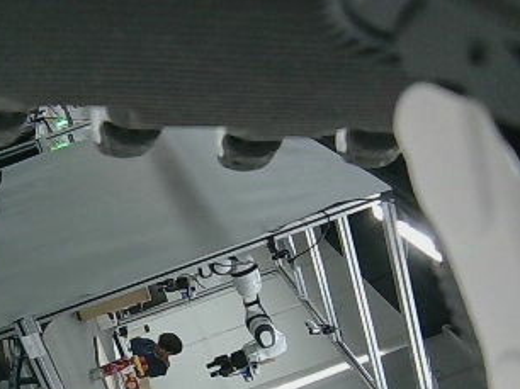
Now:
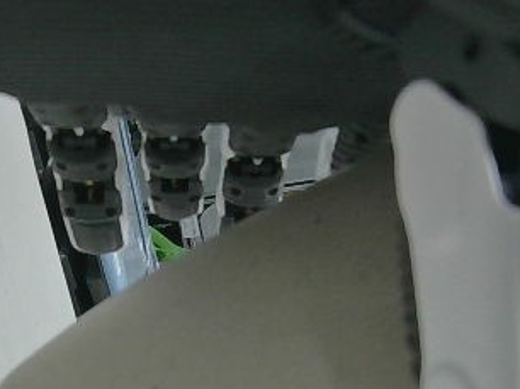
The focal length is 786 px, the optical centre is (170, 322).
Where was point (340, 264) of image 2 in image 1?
out of view
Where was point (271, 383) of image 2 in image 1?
out of view
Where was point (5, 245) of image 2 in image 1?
out of view
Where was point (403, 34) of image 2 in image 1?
on the gripper
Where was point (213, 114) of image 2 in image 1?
on the gripper
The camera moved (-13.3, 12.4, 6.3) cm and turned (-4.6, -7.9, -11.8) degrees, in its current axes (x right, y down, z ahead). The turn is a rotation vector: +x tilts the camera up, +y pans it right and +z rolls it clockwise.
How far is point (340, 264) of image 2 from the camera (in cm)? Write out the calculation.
Same point in image 1: out of view, so can't triangulate
Estimated depth ≈ 11.4 cm
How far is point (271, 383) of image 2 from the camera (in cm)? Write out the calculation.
Same point in image 1: out of view, so can't triangulate
Estimated depth ≈ 11.3 cm
